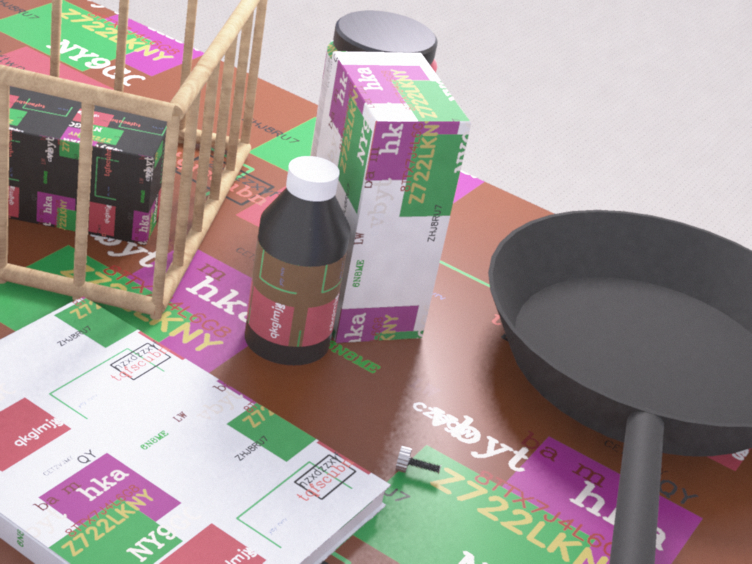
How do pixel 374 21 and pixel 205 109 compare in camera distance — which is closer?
pixel 205 109

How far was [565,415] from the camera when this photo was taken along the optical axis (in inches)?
33.02

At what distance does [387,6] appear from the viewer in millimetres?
3124

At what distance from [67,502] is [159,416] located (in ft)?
0.28

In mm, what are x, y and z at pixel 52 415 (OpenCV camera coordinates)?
(-178, 74, 737)

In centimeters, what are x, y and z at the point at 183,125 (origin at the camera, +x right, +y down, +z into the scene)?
(-15.0, -12.1, 103.6)

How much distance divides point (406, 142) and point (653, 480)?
0.789 ft

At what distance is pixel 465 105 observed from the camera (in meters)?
2.75

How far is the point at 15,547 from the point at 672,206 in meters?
2.03

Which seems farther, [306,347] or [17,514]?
[306,347]

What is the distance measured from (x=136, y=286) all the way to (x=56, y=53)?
244mm

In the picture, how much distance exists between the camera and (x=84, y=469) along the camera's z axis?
70.6 cm

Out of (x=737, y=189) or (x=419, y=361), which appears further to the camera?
(x=737, y=189)

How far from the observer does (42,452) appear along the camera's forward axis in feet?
2.33

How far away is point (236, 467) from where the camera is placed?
28.59 inches

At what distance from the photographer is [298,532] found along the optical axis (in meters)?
0.69

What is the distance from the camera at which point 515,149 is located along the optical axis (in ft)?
8.62
